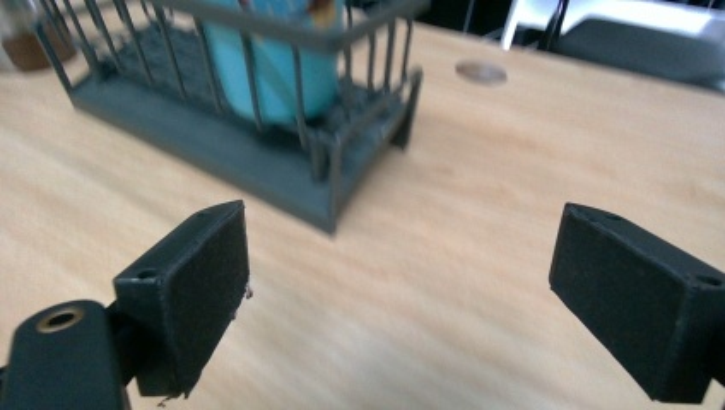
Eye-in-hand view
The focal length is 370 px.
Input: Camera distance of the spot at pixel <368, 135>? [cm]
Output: 21.3
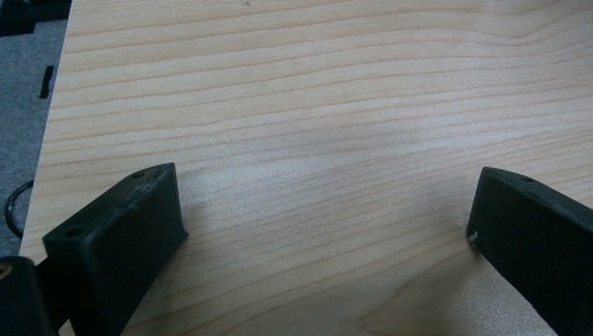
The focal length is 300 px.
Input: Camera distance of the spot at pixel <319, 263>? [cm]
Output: 9.2
